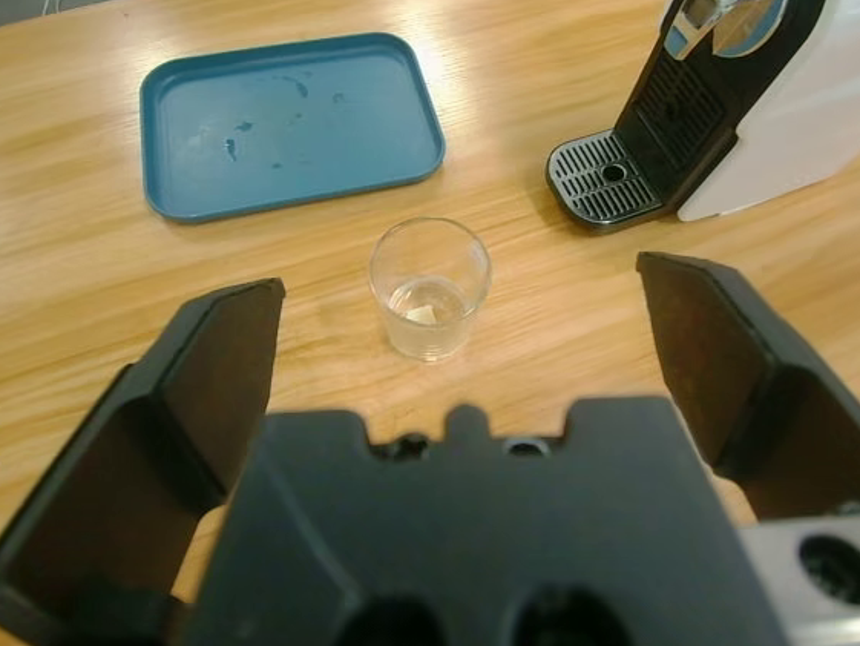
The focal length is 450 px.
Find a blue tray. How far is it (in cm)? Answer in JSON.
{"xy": [287, 121], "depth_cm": 39.5}
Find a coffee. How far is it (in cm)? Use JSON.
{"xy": [422, 304], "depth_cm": 34.3}
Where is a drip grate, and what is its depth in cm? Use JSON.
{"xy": [615, 175], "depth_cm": 37.6}
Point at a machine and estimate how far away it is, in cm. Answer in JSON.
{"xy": [813, 52], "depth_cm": 22.7}
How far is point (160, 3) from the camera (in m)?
0.436
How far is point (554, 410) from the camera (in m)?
0.321
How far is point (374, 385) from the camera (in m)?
0.319
